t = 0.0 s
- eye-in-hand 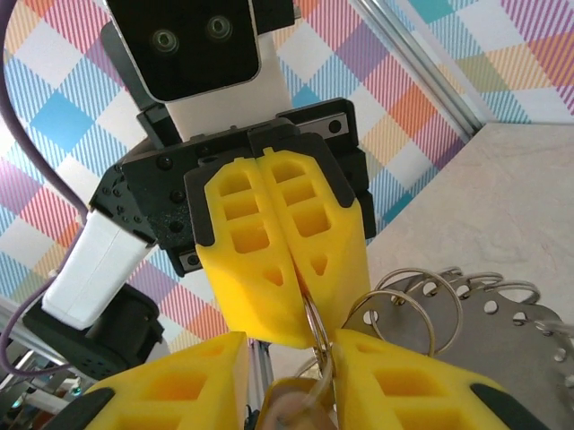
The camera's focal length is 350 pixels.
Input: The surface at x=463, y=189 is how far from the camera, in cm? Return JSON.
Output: {"result_cm": 67}
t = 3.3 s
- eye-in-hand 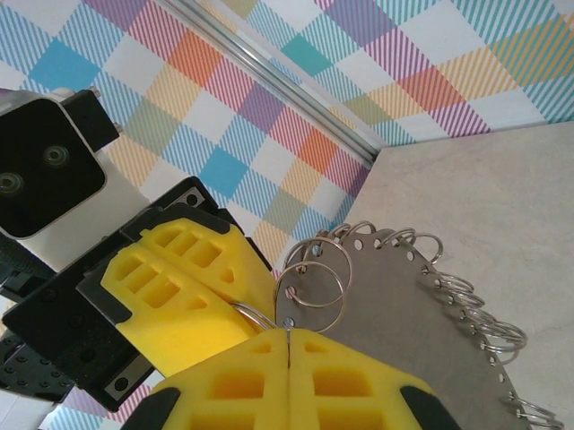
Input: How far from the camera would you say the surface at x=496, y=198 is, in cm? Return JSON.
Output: {"result_cm": 53}
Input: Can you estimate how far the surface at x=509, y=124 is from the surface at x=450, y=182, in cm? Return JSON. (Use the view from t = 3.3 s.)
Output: {"result_cm": 13}
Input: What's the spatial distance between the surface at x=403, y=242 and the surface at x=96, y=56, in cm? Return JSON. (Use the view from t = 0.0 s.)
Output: {"result_cm": 70}
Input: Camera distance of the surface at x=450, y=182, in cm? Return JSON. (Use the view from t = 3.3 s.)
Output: {"result_cm": 63}
